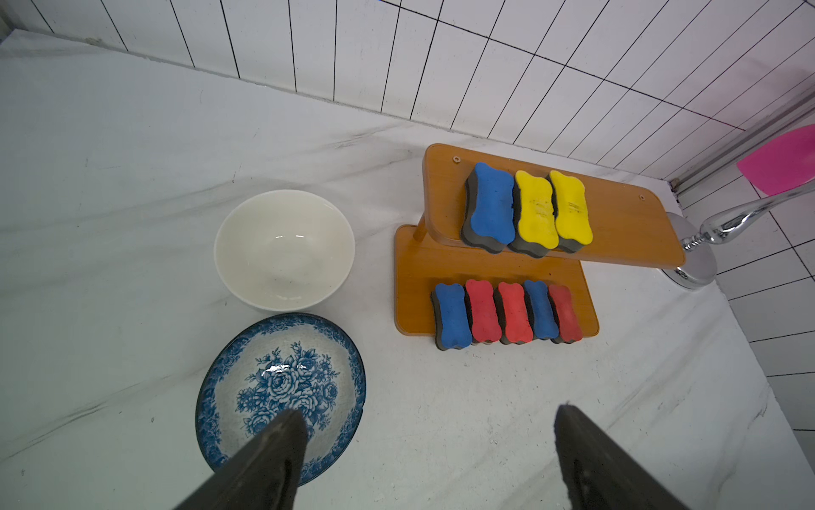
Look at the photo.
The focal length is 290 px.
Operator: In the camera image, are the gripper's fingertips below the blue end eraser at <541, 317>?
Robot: Yes.
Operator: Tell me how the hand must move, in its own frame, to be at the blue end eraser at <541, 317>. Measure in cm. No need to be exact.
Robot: Right: 15 cm, then down: 13 cm, then forward: 22 cm.
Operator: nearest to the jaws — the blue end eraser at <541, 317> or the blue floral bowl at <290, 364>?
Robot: The blue floral bowl.
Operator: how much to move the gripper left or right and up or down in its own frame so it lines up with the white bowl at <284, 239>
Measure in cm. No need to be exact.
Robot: Left: 15 cm, then down: 4 cm.
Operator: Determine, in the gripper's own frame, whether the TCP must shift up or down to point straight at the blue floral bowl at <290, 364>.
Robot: Down.
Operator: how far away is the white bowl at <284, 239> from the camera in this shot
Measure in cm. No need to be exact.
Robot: 32 cm.
